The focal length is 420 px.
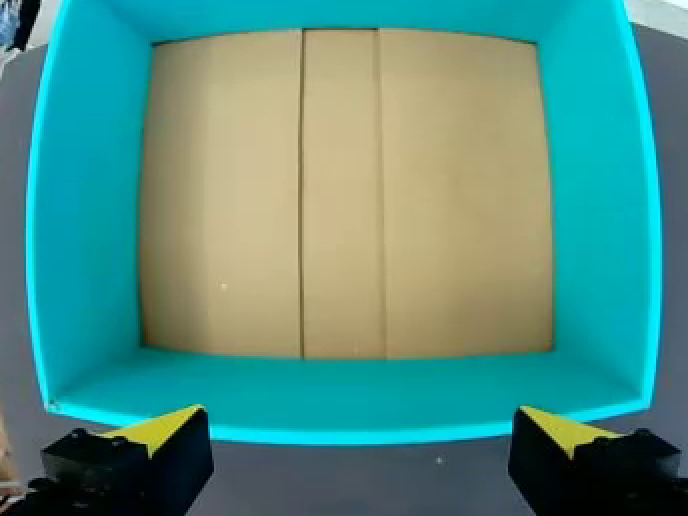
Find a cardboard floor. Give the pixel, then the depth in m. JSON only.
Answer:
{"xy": [351, 193], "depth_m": 0.332}

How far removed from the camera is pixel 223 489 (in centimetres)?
34.6

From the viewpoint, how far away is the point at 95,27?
0.241 m

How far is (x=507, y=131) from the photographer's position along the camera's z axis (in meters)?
0.327

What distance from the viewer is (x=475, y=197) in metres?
0.329

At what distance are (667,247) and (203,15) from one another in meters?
0.476

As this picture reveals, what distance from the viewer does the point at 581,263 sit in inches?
11.12

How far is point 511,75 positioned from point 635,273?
208 millimetres

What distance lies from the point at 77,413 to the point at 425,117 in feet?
1.088

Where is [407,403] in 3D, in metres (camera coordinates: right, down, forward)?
(0.036, 0.085, 0.236)

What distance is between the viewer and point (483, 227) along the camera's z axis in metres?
0.329

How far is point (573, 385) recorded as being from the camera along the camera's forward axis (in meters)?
0.237

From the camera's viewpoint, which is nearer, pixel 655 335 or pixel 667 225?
pixel 655 335

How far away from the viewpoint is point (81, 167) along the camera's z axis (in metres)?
0.252

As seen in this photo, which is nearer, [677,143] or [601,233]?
[601,233]

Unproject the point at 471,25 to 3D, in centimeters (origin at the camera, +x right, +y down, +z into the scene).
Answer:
(10.7, -20.0, 31.2)

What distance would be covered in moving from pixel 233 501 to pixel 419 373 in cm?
22.5
